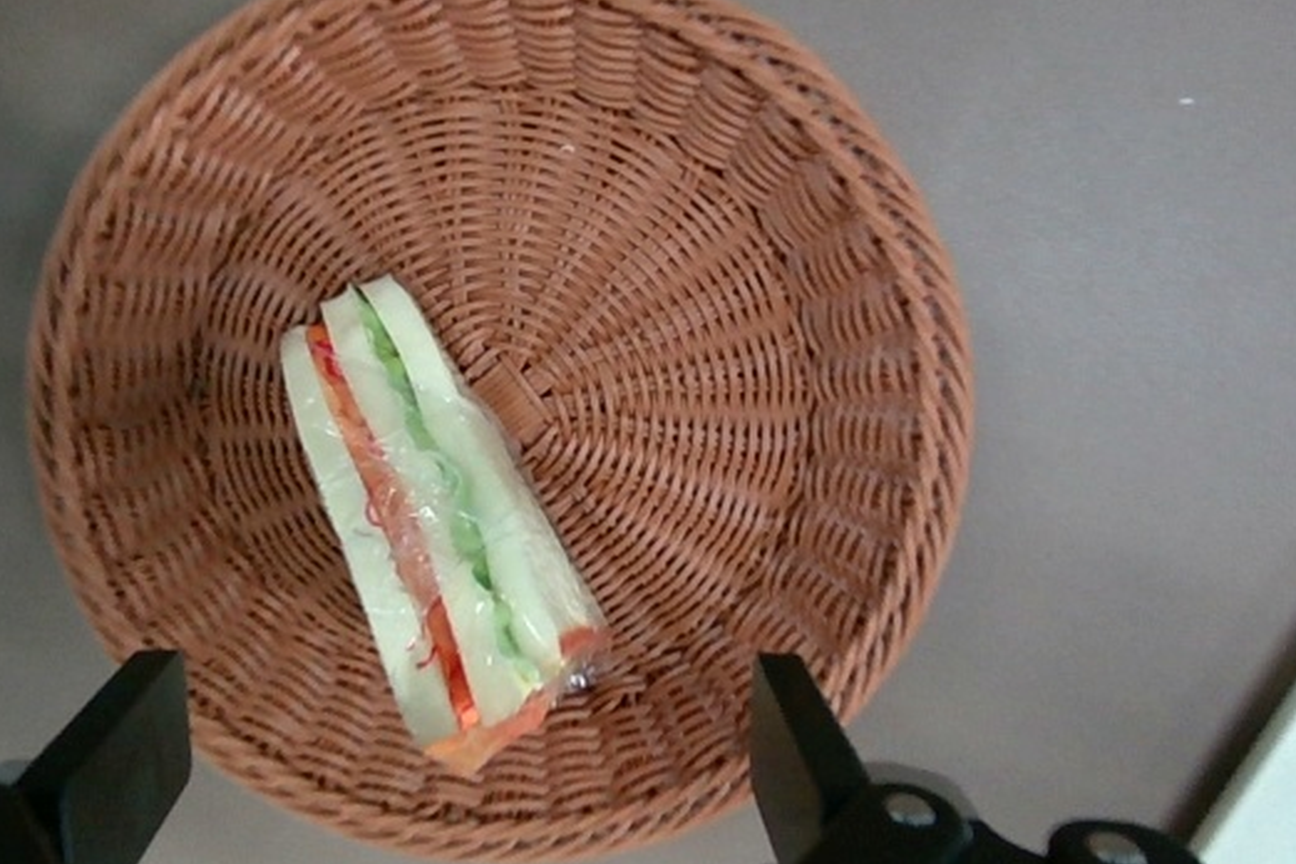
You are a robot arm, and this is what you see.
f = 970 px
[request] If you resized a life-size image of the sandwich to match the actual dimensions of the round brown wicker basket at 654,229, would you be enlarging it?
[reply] yes
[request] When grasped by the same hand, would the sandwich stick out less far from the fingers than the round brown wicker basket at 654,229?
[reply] yes
